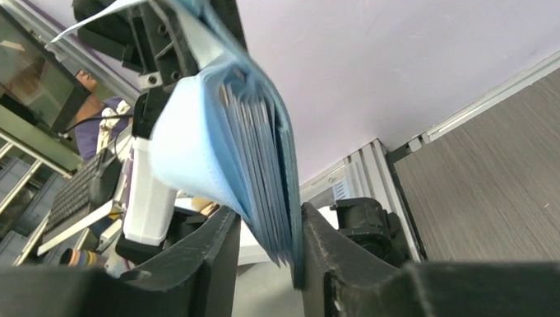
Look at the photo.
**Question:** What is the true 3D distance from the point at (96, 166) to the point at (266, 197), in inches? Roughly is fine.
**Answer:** I get 26 in.

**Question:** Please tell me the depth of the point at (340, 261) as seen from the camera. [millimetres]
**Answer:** I'd estimate 83 mm.

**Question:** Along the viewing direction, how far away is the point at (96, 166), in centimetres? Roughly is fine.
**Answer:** It's roughly 69 cm from the lens.

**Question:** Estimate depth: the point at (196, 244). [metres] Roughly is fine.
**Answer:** It's roughly 0.10 m from the lens.

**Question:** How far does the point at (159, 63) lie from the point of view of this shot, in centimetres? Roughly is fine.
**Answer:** Its depth is about 23 cm.

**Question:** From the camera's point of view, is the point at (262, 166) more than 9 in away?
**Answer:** No.

